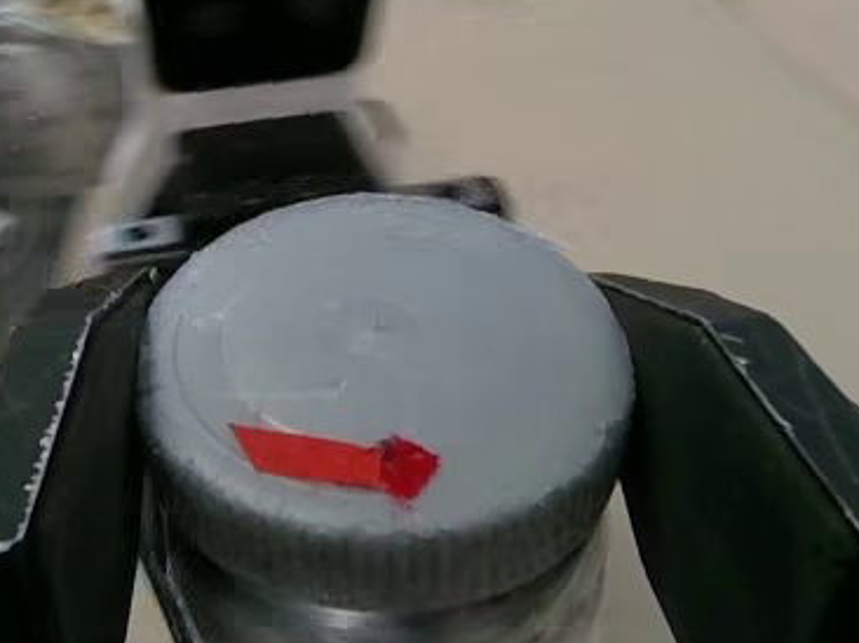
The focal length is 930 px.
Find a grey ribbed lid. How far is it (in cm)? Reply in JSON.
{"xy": [369, 317], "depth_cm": 8.7}
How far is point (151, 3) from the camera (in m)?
0.15
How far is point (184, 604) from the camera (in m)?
0.08
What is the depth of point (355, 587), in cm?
7.2
